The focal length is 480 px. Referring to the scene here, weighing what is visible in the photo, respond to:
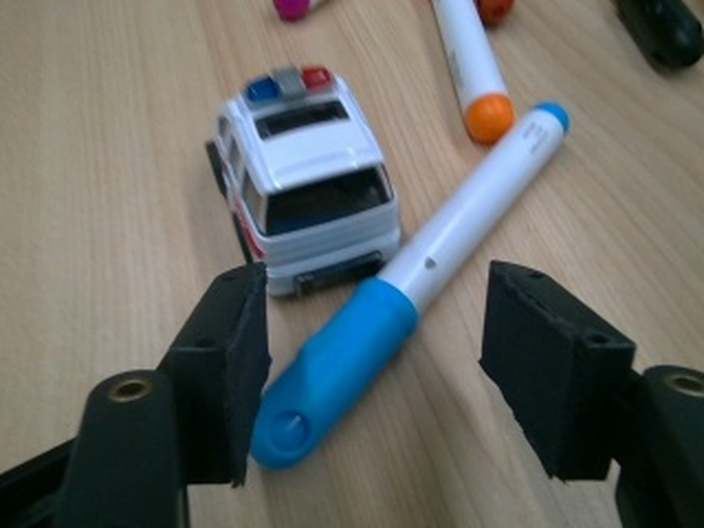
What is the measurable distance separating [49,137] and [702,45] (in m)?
0.228

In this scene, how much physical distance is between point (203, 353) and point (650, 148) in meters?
0.163

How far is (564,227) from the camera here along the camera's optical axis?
14.4 cm

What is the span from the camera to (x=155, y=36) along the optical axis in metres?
0.184

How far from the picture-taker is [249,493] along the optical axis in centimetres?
10.4

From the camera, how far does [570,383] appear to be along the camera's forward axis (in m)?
0.067

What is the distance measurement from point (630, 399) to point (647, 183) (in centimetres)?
11.3

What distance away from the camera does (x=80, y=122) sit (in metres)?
0.159

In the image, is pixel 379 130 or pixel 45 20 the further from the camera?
pixel 45 20

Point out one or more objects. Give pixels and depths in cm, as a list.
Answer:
- blue cap (339, 366): 10.3 cm
- white toy police car (304, 179): 10.0 cm

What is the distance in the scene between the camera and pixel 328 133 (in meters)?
0.107

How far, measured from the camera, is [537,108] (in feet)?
0.490

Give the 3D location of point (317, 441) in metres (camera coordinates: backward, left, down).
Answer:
(-0.099, 0.007, 0.037)

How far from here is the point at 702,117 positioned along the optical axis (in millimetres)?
171

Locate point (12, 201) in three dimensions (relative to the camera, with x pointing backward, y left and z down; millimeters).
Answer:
(-140, 103, -19)

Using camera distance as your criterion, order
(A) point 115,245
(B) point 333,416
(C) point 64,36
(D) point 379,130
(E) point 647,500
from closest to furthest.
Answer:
1. (E) point 647,500
2. (B) point 333,416
3. (A) point 115,245
4. (D) point 379,130
5. (C) point 64,36

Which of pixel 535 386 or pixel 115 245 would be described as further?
pixel 115 245

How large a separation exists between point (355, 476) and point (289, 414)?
24 millimetres
